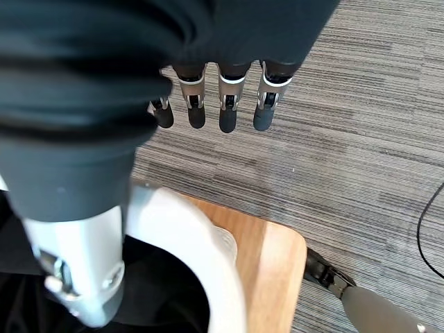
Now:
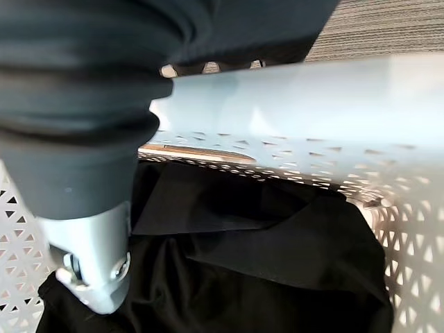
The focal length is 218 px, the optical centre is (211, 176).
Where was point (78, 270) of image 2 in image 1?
on the gripper
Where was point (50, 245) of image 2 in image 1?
on the gripper
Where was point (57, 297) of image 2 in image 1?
out of view
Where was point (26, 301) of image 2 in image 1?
out of view
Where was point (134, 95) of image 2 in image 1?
on the gripper
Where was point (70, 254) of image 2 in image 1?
on the gripper
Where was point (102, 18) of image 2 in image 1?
on the gripper
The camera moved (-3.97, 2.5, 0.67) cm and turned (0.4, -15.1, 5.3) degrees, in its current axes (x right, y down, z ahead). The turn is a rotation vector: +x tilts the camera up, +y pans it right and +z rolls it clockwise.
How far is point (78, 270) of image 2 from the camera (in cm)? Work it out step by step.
Match in image 1: it moves with the camera, so can't triangulate
Depth by eye ≈ 6.0 cm
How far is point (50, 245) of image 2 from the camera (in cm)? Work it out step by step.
Match in image 1: it moves with the camera, so can't triangulate
Depth by eye ≈ 5.7 cm
